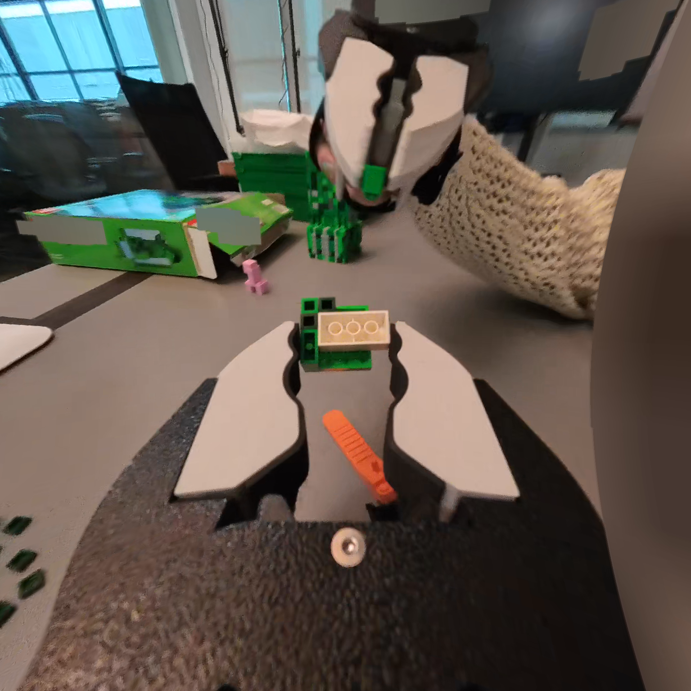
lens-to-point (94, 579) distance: 0.049 metres
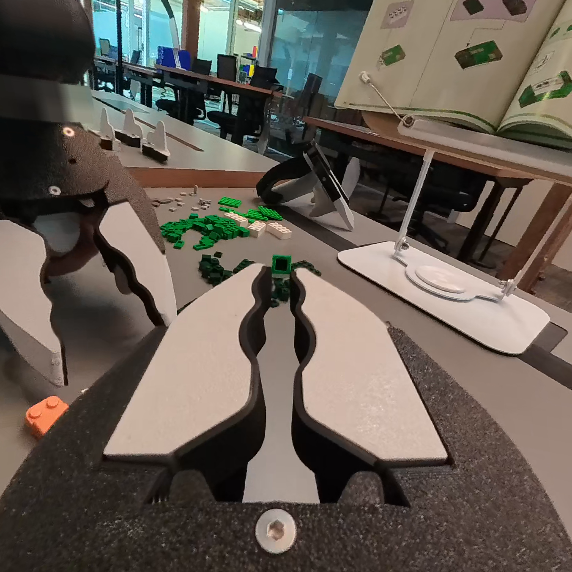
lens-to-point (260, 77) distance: 3.657 metres
